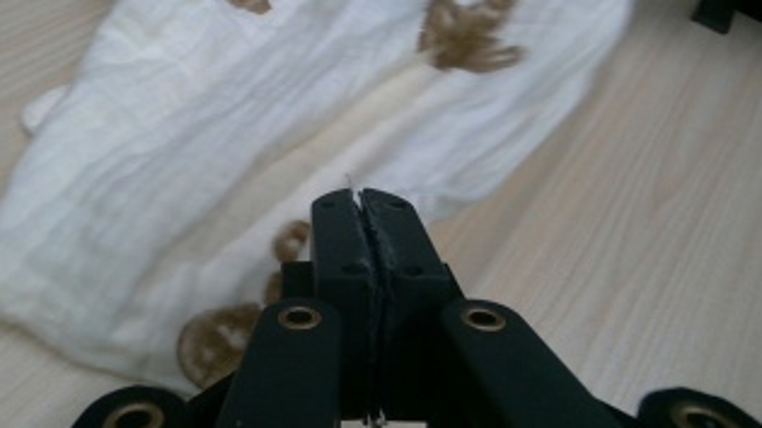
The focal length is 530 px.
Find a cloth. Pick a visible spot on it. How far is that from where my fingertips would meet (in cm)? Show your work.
Where the fingertips would meet: pixel (357, 235), depth ≈ 11.4 cm
Cloth: pixel (238, 105), depth ≈ 21.8 cm
Forward = object depth − fingertip depth = 21.8 − 11.4 = 10.4 cm
Right of the fingertips ≈ -4.0 cm
Down from the fingertips ≈ -4.7 cm
Distance = √(forward² + right² + down²) = √(10.4² + (-4.0)² + (-4.7)²) = 12.1 cm
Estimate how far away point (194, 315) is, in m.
0.166
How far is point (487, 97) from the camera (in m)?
0.244
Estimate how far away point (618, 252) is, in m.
0.206
